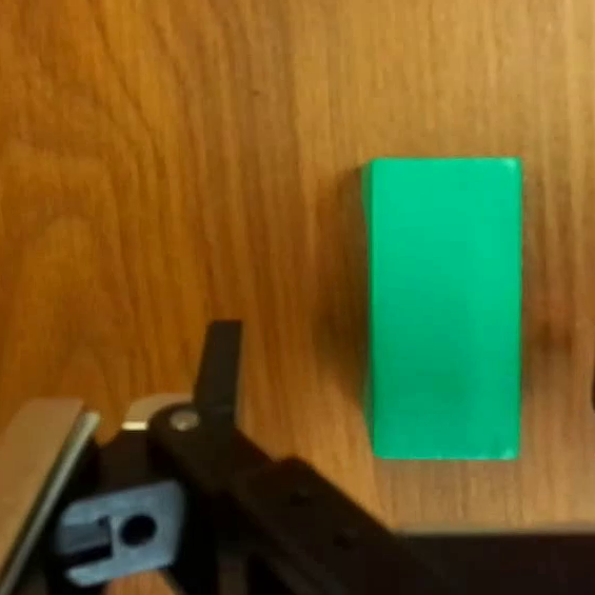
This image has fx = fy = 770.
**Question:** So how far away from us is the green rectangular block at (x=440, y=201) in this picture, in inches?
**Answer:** About 6.3in.

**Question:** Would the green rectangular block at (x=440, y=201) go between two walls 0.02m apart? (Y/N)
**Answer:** N.

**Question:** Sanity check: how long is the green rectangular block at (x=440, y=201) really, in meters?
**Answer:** About 0.063m.

